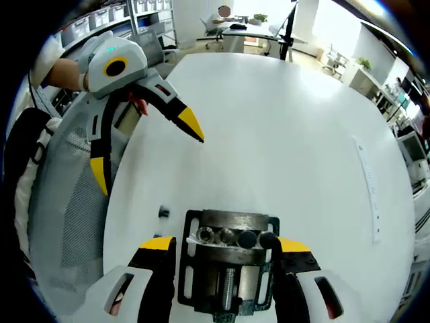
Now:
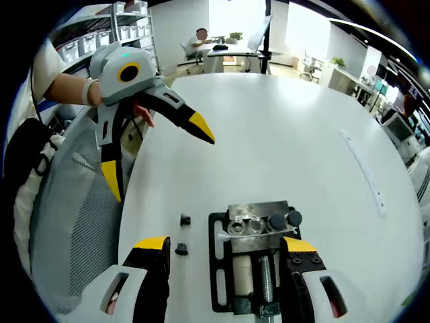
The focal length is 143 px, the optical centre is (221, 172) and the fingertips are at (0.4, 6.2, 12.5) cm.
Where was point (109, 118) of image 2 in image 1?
[99, 111]
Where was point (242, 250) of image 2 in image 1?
[208, 257]
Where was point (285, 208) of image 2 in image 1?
[262, 224]
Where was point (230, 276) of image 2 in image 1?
[197, 275]
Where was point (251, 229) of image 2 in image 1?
[220, 240]
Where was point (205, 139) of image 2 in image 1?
[195, 137]
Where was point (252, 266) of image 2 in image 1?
[218, 273]
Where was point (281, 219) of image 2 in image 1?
[252, 239]
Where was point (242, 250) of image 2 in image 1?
[208, 258]
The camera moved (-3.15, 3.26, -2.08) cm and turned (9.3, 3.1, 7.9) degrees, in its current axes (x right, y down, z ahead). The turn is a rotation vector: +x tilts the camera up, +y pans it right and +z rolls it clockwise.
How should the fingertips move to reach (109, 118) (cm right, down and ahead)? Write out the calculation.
Same point in image 1: (99, 111)
Lens distortion: noticeable, but triangulation still works here
With the camera's turn undone = (99, 111) rotated by (-9.3, -3.1, -7.9) degrees = (85, 152)
Shift in y = 152 − 118 = 34 px
Pixels from centre = 152 − 172 = -20 px
Depth = (focal length × move down − pixels from centre × move ahead) ÷ shift = (143 × 3.26 − (-20) × (-2.08)) ÷ 34 = (466.18 − 41.6) ÷ 34 = 424.58 ÷ 34 = 12.5 cm
Right of the camera ≈ -13.7 cm
Down from the camera ≈ -6.6 cm
From the fingertips = (right, down, depth) − fingertips = (-13.7, -6.6, 12.5) − (0.4, 6.2, 12.5) = (-14.1, -12.8, 0.0) cm
Between the fingers? no
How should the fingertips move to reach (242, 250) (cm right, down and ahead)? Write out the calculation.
Same point in image 1: (208, 257)
Lens distortion: too large to triangulate
Depth by eye ≈ 14.3 cm
Right of the camera ≈ 2.3 cm
Down from the camera ≈ 8.9 cm
From the fingertips = (right, down, depth) − fingertips = (2.3, 8.9, 14.3) − (0.4, 6.2, 12.5) = (1.9, 2.7, 1.8) cm
Between the fingers? no
